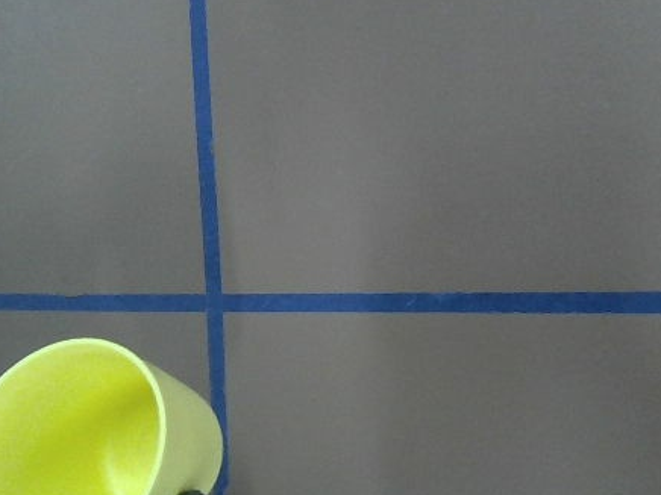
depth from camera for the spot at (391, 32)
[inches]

13.4

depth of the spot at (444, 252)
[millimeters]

335

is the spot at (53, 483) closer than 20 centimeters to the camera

no

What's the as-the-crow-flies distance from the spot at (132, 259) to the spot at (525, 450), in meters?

0.232

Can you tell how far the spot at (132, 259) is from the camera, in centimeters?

39.7

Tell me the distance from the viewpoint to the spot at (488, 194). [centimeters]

32.7

